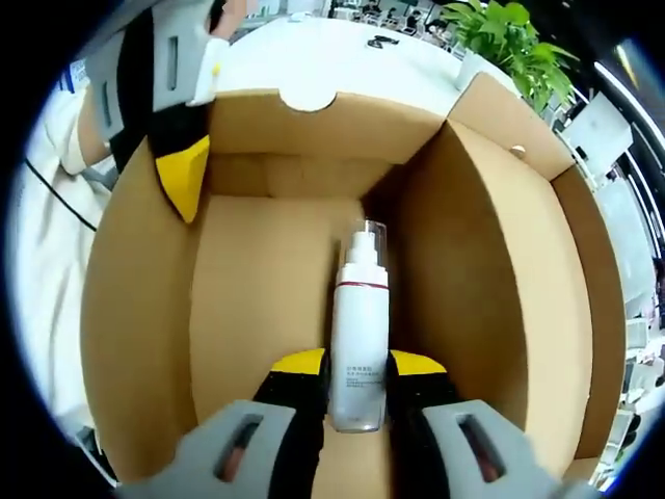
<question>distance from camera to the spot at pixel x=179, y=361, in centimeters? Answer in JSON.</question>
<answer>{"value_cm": 8.9}</answer>
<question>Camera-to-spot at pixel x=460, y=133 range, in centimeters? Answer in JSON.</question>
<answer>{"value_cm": 9.4}</answer>
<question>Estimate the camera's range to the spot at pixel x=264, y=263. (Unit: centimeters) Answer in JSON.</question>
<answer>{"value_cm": 13.7}</answer>
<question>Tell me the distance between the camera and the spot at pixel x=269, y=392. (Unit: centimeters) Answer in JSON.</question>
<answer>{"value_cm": 6.5}</answer>
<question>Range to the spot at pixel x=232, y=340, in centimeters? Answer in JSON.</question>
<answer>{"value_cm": 11.3}</answer>
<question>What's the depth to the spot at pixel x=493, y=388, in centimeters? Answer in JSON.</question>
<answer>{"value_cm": 6.5}</answer>
